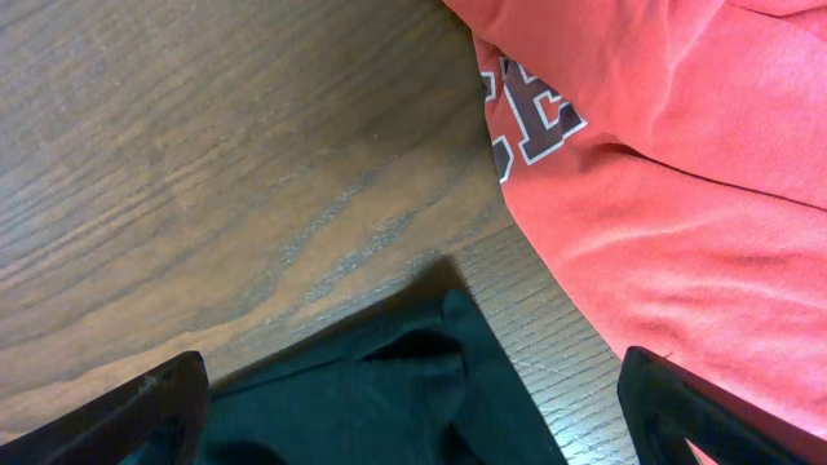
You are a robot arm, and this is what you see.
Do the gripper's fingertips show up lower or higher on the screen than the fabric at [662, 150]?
lower
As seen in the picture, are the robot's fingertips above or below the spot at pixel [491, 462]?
above
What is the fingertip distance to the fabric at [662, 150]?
136 millimeters
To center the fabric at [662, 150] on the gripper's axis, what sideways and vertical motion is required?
right: 97 millimeters, up: 32 millimeters
